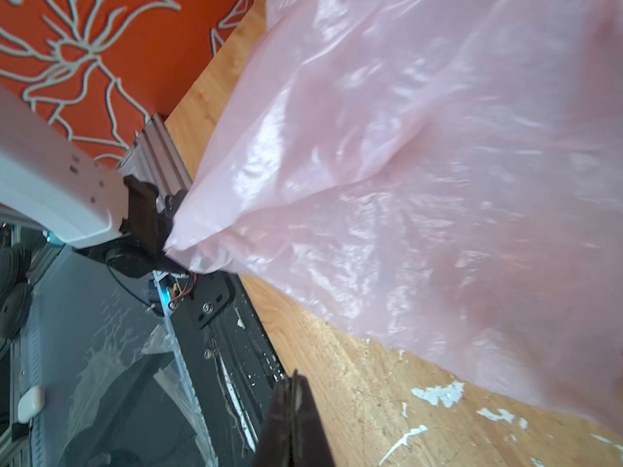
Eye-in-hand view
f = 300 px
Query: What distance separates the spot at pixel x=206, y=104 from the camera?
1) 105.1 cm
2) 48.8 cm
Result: 2)
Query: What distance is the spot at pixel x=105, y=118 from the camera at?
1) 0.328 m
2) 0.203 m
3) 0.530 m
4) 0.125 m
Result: 3)
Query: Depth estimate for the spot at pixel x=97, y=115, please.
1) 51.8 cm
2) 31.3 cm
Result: 1)
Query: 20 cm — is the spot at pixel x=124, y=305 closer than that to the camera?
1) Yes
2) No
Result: 2)
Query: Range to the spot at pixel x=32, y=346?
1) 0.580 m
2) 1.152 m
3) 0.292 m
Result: 1)
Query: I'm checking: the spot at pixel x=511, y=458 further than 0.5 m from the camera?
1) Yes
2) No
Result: 2)
